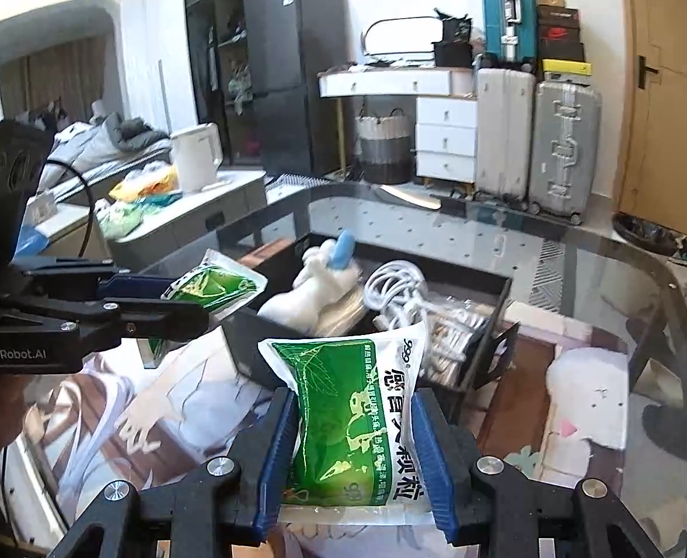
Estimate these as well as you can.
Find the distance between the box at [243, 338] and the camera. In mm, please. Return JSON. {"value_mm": 234}
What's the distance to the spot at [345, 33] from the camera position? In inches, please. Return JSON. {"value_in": 85.3}
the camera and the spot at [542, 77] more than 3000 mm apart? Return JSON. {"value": false}
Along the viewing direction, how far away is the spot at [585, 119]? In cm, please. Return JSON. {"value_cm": 131.6}
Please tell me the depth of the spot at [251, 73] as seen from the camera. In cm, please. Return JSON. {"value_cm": 226.3}
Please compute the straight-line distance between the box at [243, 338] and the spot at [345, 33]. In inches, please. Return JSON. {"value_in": 105.0}
